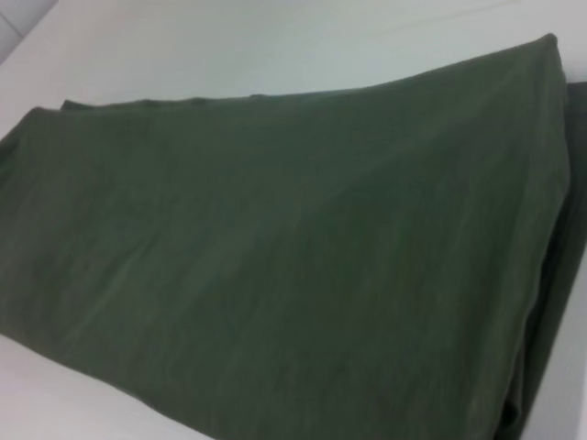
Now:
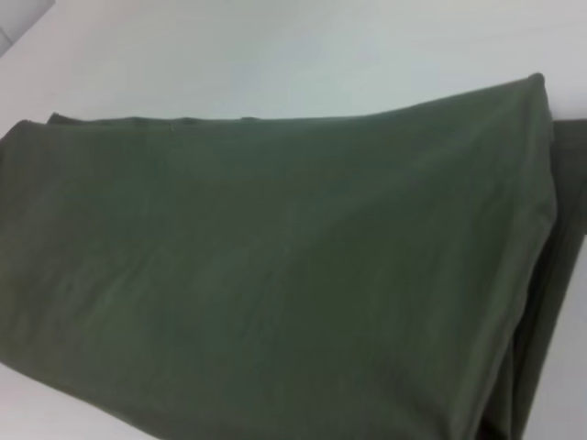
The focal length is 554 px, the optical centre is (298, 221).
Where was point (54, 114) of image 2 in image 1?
[66, 100]
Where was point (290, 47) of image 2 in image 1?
[298, 22]
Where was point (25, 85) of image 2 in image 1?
[36, 75]
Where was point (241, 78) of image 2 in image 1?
[250, 56]
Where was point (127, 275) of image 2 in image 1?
[141, 253]
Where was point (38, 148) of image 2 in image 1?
[50, 134]
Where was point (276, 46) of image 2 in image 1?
[285, 22]
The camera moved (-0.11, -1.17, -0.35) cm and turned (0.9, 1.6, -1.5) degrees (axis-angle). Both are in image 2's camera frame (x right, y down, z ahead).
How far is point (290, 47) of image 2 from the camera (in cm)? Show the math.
Match in image 1: (298, 22)
Lens distortion: small
Corrected for the turn = (298, 22) rotated by (-0.9, -1.6, 1.5) degrees = (288, 32)
Disparity in y = 32 - 47 = -15 px
Pixels from centre = 32 - 221 = -189 px
Depth = (focal length * move down - pixels from centre * move ahead) / disparity = (554 * (-1.17) - (-189) * (-0.35)) / (-15) = (-648.18 - 66.15) / (-15) = -714.33 / (-15) = 47.6 cm
